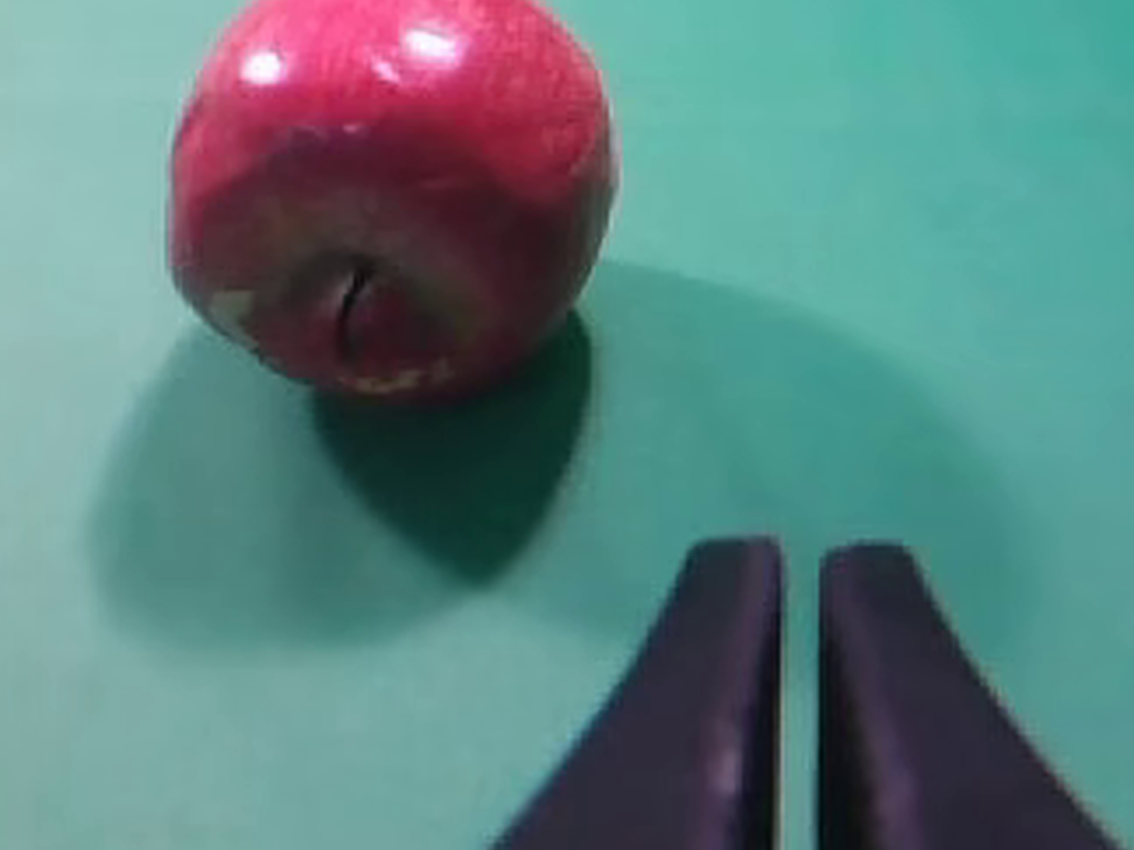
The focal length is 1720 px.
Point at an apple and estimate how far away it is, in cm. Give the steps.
Pixel: (397, 169)
Edges: (175, 135), (607, 207)
Size in the image = √((607 - 175)² + (207 - 135)²) = 438 px
Physical size ≈ 7.2 cm
Depth = focal length · physical size / size in the image = 1720 · 7.2 / 438 = 28.3 cm
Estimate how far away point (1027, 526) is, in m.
0.30
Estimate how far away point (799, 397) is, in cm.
32.3
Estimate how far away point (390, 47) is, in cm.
27.9
